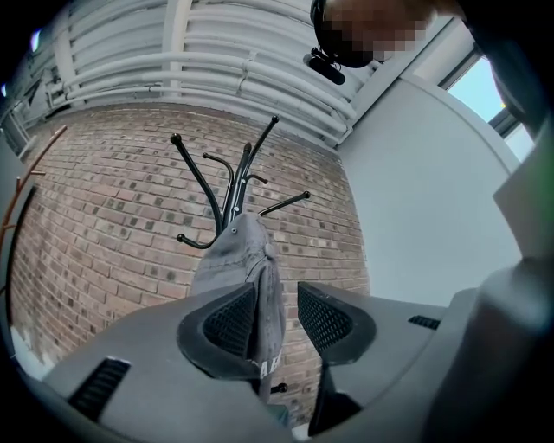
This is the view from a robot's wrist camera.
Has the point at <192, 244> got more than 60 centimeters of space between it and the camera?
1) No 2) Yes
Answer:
1
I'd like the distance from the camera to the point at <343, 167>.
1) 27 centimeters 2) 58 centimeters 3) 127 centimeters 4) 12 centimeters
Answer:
3
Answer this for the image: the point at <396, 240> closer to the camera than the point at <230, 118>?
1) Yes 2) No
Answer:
1
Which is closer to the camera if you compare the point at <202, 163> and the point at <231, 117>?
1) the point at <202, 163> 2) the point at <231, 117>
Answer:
1
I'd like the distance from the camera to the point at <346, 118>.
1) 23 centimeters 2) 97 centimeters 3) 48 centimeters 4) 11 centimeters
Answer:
2
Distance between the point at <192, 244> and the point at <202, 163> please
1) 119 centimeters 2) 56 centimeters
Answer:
2
